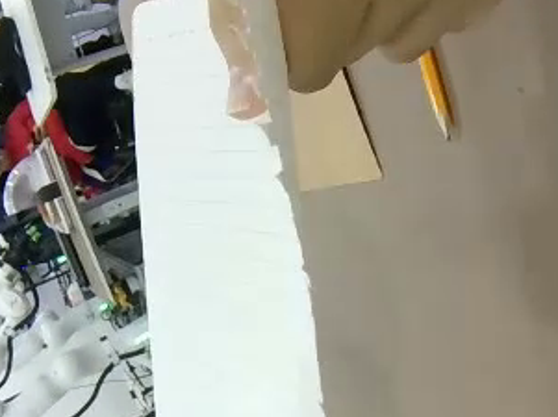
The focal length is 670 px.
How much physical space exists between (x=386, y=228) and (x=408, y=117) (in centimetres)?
8.9

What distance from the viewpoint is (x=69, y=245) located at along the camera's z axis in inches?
96.82

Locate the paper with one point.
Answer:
(240, 386)

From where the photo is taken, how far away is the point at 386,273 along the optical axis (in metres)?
0.45

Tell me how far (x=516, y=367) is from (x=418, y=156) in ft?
0.42

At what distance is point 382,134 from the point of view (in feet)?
1.28

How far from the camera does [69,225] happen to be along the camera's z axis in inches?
84.52

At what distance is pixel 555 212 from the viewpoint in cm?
28.5

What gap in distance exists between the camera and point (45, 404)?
2293 millimetres

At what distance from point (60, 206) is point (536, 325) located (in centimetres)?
197.7

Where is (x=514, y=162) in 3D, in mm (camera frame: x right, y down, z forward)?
(108, -23, 298)

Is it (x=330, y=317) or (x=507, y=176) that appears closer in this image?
(x=507, y=176)

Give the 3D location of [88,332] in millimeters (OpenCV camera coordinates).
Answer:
(-735, 458, 2480)

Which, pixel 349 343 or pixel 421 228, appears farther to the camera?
pixel 349 343

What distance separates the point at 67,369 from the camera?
91.55 inches

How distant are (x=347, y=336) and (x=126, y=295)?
2.05 meters

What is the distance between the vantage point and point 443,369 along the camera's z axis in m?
0.42

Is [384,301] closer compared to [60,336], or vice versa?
[384,301]
